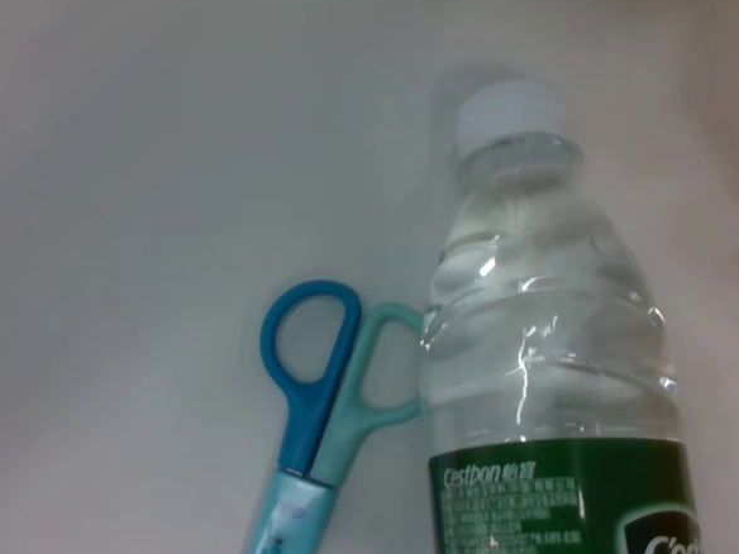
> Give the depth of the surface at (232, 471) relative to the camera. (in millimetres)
About 222 mm
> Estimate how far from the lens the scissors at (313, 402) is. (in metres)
About 0.220 m
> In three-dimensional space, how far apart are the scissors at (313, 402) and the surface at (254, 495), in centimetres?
About 3.1 cm
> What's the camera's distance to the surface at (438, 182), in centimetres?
About 23.1 cm
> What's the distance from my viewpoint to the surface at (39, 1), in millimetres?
About 256 mm
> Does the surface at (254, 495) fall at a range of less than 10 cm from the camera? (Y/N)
N
